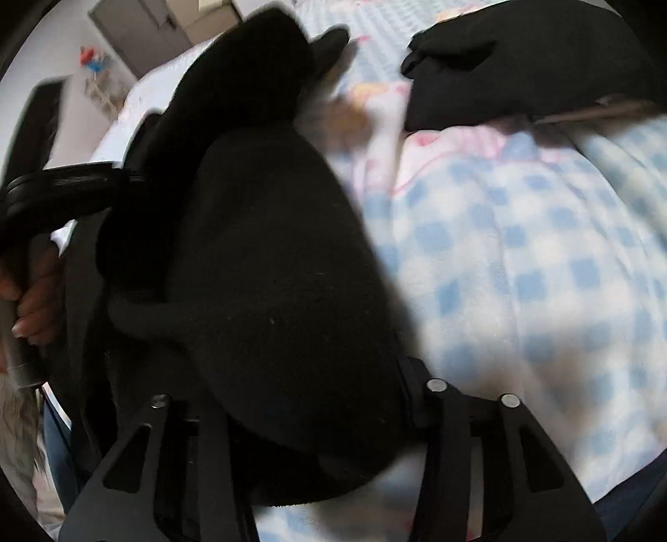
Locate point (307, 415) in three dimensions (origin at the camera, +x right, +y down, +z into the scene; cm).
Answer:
(-0.7, 4.0, 6.8)

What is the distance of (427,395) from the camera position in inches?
3.17

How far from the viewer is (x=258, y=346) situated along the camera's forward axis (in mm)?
71

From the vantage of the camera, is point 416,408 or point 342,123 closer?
point 416,408

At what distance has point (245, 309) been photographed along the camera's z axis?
0.08 metres

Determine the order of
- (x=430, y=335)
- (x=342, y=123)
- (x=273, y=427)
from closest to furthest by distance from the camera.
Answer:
(x=273, y=427) < (x=430, y=335) < (x=342, y=123)

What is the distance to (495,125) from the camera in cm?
12.7

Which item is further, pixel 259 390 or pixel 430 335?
pixel 430 335

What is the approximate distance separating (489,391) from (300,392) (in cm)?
7.8

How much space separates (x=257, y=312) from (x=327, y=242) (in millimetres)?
42

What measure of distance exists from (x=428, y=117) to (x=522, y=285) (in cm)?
12.8

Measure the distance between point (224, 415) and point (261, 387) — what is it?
1.8 cm

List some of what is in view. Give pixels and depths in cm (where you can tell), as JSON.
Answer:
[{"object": "blue-and-white checked blanket", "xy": [542, 271], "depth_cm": 8.7}, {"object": "cabinet", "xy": [138, 33]}]

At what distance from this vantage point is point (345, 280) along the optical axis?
0.304 feet

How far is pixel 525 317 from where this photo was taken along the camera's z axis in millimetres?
87

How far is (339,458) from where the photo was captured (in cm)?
7.0

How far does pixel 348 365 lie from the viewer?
7.8 centimetres

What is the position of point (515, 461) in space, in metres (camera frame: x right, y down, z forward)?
(0.051, 0.051, 0.043)
